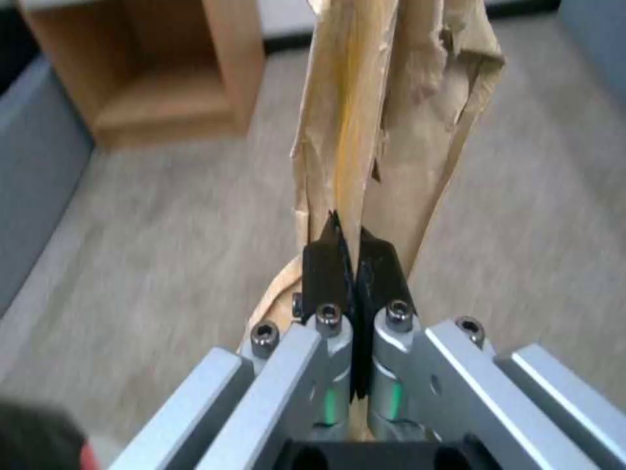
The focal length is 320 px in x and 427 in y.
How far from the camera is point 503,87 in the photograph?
753 millimetres

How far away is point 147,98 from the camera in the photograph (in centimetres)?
82.8

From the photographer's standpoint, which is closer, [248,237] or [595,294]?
[595,294]

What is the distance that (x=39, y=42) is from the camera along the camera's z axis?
67.7cm

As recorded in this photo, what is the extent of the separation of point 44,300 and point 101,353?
184mm

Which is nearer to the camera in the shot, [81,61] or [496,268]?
[496,268]

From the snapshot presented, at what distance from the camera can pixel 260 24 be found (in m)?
0.936

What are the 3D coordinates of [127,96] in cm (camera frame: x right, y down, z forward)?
(-50.1, -28.3, 84.6)

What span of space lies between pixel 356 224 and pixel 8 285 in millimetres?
766

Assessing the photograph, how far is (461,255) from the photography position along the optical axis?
528mm

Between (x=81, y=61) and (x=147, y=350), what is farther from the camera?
(x=81, y=61)

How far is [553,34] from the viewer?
83.5 centimetres

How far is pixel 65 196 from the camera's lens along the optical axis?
2.393 ft

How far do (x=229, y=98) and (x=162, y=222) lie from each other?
260mm

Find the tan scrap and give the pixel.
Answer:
(384, 125)

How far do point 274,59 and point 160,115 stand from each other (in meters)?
0.378

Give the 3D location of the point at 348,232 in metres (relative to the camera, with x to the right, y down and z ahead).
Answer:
(0.013, -0.001, 0.122)

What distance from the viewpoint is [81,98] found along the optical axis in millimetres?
762
